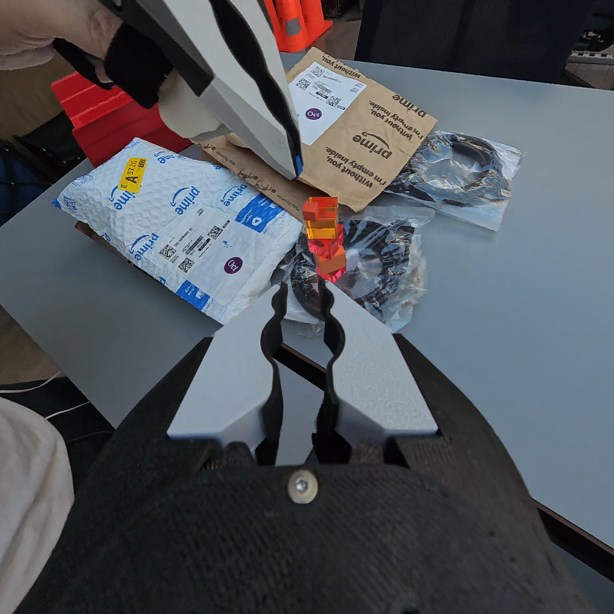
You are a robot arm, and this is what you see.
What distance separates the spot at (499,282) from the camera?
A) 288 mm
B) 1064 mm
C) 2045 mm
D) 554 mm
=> A)
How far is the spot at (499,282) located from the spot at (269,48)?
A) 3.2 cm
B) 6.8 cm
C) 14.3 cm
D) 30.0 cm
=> D)
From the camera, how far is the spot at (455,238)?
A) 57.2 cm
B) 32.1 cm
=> B)
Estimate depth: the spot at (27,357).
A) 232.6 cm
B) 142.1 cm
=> B)
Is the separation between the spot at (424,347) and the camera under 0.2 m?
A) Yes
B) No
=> B)
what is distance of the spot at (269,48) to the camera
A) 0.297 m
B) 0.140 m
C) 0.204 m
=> B)
